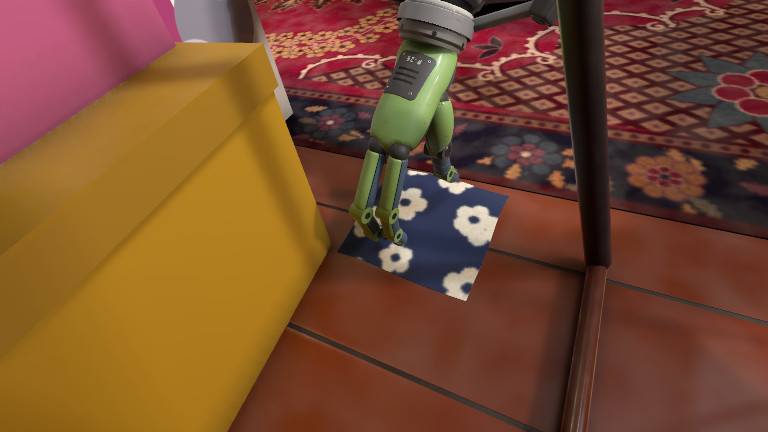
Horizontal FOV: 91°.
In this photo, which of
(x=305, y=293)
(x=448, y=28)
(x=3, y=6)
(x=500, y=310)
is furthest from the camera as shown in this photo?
(x=305, y=293)

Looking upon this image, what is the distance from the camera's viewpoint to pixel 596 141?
0.247m

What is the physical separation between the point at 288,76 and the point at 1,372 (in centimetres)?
66.2

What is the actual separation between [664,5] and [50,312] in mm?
973

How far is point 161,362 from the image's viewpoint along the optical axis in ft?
0.757

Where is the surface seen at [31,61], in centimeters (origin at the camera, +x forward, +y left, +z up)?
(20.3, 19.0, 8.3)

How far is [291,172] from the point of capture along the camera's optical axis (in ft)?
1.072

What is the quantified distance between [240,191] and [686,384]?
0.356 m

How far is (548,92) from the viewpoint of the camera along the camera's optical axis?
0.565 meters

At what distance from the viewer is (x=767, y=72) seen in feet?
1.716

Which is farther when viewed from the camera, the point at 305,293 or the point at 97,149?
the point at 305,293

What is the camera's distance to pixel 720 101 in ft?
1.621

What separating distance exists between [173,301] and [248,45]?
7.02 inches

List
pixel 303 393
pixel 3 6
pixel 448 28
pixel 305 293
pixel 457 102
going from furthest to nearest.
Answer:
pixel 457 102, pixel 305 293, pixel 303 393, pixel 448 28, pixel 3 6

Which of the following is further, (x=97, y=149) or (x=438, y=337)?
(x=438, y=337)

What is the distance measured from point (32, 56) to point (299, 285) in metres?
0.251

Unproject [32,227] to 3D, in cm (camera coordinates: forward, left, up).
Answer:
(15.6, 14.6, -0.5)

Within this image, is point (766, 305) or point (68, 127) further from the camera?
point (766, 305)

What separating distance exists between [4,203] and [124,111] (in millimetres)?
76

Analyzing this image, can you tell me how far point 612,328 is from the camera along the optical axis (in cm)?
31.5

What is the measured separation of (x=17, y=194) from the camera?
0.175 meters

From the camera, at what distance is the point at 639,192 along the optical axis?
0.408 m

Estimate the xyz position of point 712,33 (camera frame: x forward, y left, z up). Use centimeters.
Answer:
(61.6, -53.6, 29.8)
